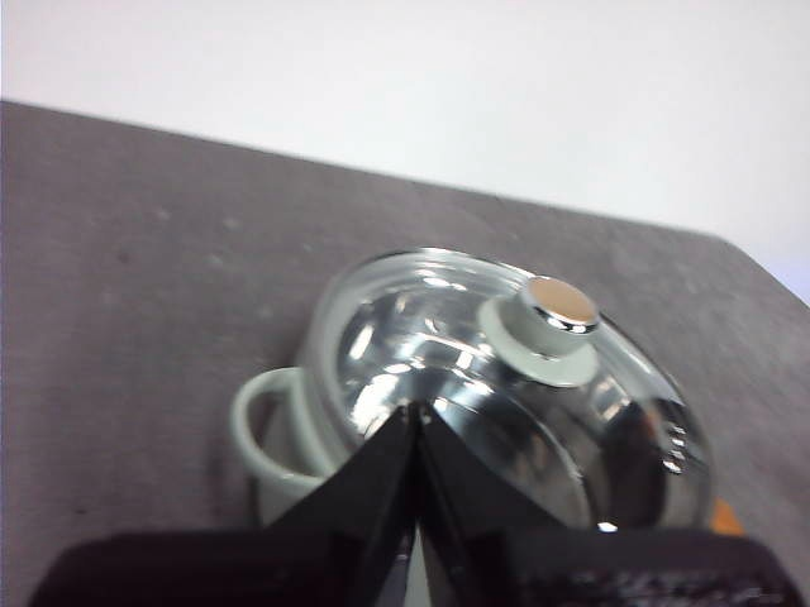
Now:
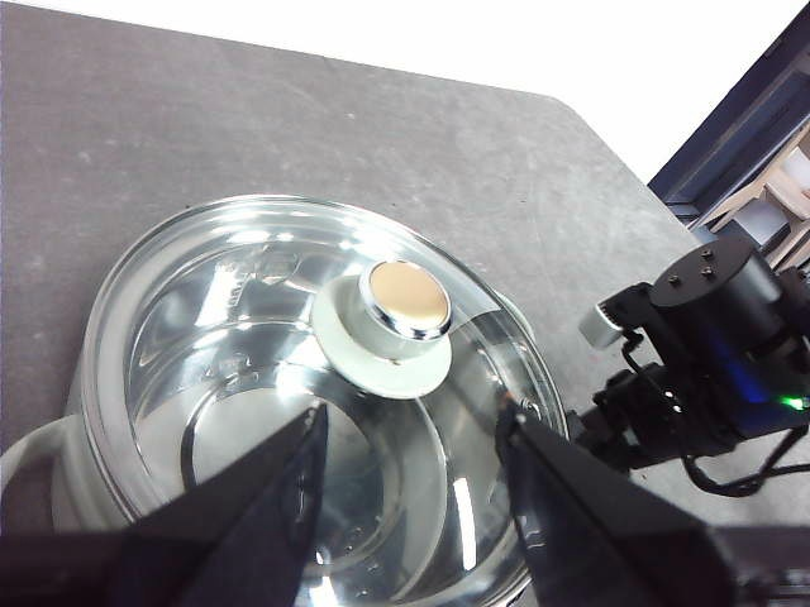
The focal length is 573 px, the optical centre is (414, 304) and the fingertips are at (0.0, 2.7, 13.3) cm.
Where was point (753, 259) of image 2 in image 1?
out of view
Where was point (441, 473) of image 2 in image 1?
[577, 491]
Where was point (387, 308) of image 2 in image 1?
[543, 307]
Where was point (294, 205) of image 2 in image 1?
[467, 263]
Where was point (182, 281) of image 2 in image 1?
[383, 308]
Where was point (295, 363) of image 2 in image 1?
[452, 401]
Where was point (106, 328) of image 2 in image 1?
[330, 315]
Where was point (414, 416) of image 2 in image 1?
[548, 447]
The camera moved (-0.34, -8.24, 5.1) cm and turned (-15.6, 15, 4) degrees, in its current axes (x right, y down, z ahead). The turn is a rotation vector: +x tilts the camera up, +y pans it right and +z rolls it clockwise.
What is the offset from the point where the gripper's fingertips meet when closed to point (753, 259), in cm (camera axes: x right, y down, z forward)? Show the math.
In image 1: out of view, so can't triangulate
Depth by eye ≈ 31.4 cm
Right of the camera ≈ 18.4 cm
Down from the camera ≈ -2.4 cm
From the fingertips = (right, down, depth) − fingertips = (18.4, -2.4, 31.4) − (0.0, 2.7, 13.3) = (18.4, -5.1, 18.1) cm
Is that point where the fingertips would close? no
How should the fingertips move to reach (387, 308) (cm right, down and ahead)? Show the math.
In image 1: (543, 307)
Lens distortion: small
Without the rotation = (543, 307) rotated by (15.6, -15, -4) degrees = (386, 144)
Disparity in y = 144 − 308 = -164 px
Pixels from centre = 144 − 304 = -160 px
Depth = (focal length × move down − pixels from centre × move ahead) ÷ disparity = (573 × (-8.24) − (-160) × 5.1) ÷ (-164) = (-4721.52 − (-816)) ÷ (-164) = -3905.52 ÷ (-164) = 23.8 cm
Right of the camera = (x − centre x) × depth ÷ focal length = (387 − 414) × 23.8 ÷ 573 = -1.1 cm
Down from the camera = (y − centre y) × depth ÷ focal length = (308 − 304) × 23.8 ÷ 573 = 0.2 cm
From the fingertips = (right, down, depth) − fingertips = (-1.1, 0.2, 23.8) − (0.0, 2.7, 13.3) = (-1.1, -2.5, 10.5) cm
Is that point where the fingertips would close? no
